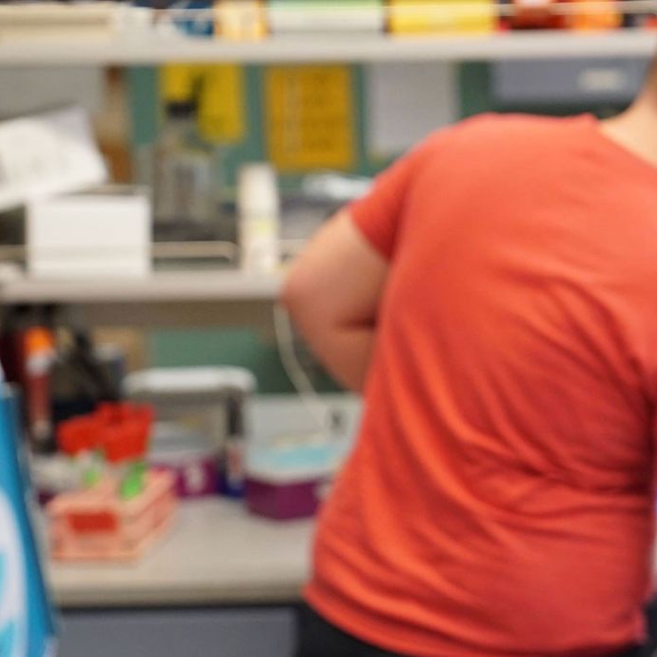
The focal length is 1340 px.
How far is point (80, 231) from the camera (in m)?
2.418
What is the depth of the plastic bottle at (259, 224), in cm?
244.9
